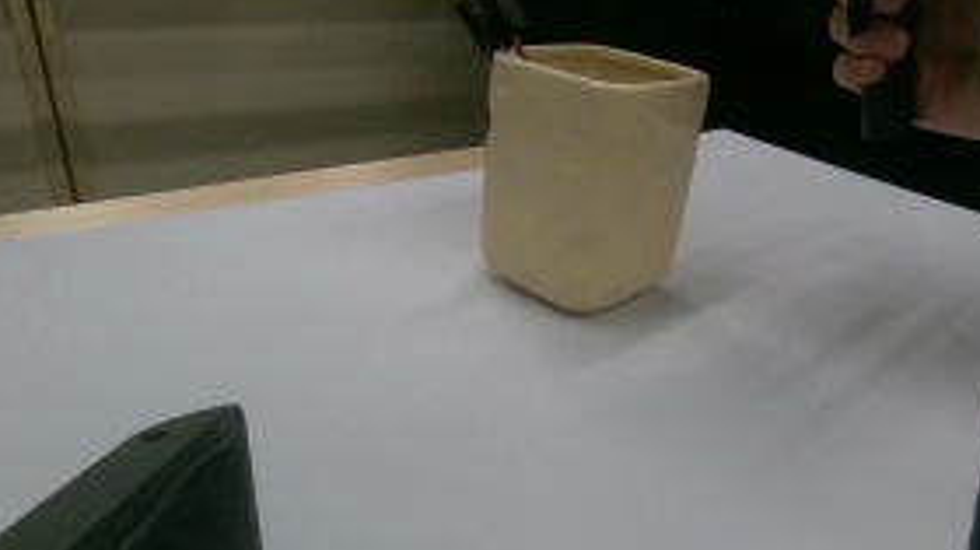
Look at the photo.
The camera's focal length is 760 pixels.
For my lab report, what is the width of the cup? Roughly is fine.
approximately 4 in
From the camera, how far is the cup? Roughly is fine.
approximately 12 in
